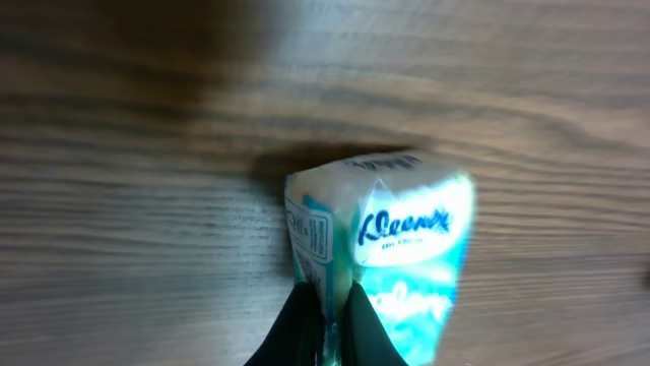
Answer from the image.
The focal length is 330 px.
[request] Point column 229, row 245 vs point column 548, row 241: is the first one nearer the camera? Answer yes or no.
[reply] yes
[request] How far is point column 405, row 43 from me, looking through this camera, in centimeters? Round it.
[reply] 9 cm
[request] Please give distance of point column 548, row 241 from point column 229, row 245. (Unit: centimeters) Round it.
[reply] 14 cm
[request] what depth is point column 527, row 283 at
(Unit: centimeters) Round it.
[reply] 17 cm
